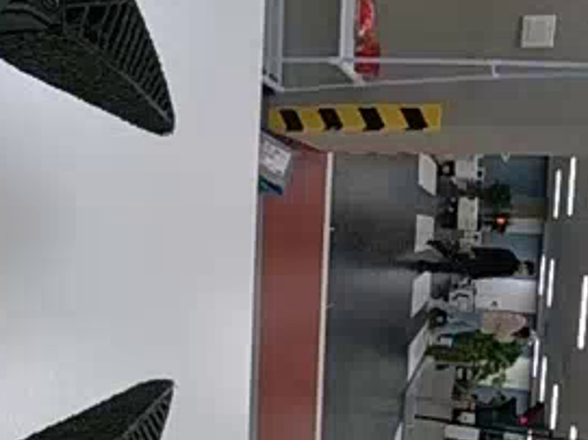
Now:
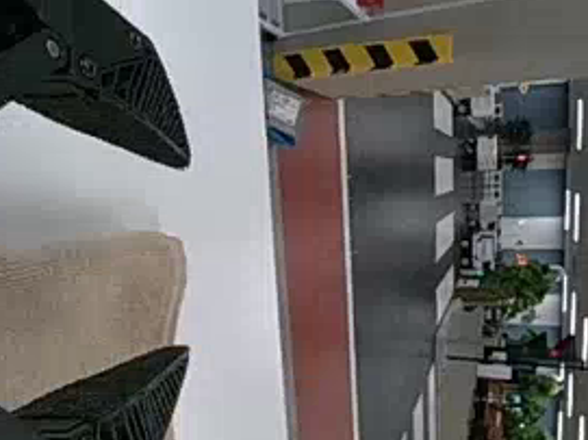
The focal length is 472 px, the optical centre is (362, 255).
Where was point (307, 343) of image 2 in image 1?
[274, 395]
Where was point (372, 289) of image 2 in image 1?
[345, 342]
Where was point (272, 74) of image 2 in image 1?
[266, 125]
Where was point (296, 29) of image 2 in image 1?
[294, 86]
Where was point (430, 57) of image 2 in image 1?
[420, 124]
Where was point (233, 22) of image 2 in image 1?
[239, 102]
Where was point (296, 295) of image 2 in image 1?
[267, 345]
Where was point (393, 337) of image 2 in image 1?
[363, 392]
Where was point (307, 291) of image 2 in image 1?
[279, 341]
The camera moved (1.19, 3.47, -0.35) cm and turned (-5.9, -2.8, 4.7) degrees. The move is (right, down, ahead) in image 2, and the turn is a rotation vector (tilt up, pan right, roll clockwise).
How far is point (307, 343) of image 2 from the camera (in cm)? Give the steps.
Same point in image 1: (274, 395)
Lens distortion: small
Without the rotation = (274, 395) rotated by (5.9, 2.8, -4.7) degrees = (309, 348)
Disparity in y = 348 - 343 = 5 px, too small to triangulate
Estimated depth ≈ 277.0 cm
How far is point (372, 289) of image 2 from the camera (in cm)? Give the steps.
Same point in image 1: (345, 342)
Lens distortion: small
Without the rotation = (345, 342) rotated by (5.9, 2.8, -4.7) degrees = (373, 293)
Disparity in y = 293 - 289 = 4 px, too small to triangulate
Estimated depth ≈ 388.4 cm
